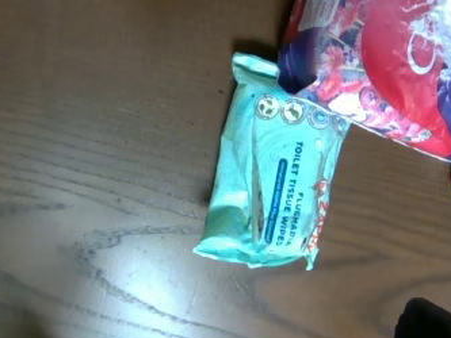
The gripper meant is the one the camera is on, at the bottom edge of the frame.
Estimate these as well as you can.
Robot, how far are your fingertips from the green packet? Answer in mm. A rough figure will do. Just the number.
169
